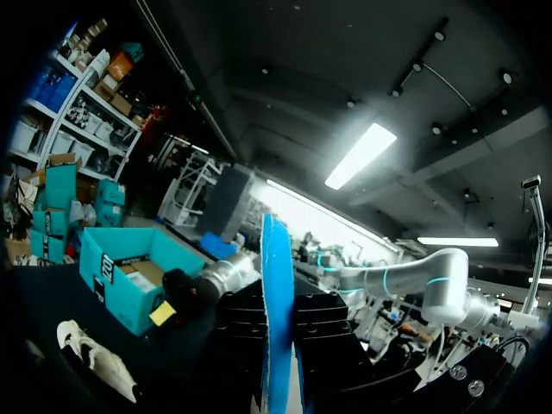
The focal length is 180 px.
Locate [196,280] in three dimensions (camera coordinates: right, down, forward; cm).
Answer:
(-18.0, 14.4, 33.5)

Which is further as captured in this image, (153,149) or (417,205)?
(417,205)

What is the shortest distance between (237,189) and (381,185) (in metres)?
2.608

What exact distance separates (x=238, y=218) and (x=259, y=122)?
2582 mm

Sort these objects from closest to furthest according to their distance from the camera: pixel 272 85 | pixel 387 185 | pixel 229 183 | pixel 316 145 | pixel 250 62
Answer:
pixel 229 183 < pixel 250 62 < pixel 272 85 < pixel 387 185 < pixel 316 145

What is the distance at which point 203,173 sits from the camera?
3756 millimetres

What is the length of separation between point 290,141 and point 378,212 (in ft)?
10.106

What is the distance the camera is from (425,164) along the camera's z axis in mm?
1878

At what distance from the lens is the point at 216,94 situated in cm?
265.9

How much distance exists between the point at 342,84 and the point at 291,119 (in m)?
1.393

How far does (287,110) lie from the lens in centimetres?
284.3

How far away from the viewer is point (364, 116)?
6.917ft

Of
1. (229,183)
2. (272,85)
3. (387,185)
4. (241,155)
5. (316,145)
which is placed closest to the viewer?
(229,183)

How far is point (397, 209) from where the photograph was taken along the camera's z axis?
12.143 ft

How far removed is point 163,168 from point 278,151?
9.180ft

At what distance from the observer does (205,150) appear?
13.598ft

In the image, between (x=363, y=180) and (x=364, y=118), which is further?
(x=363, y=180)

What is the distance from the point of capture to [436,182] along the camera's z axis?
2138 mm

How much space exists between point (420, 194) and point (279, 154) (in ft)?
11.585

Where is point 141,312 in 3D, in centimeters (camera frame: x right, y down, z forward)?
(-32.6, 23.4, 28.1)

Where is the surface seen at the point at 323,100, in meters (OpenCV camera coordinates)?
(0.617, -1.643, 2.263)

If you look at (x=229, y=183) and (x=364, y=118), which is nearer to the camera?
(x=229, y=183)

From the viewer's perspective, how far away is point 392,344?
4.497 ft
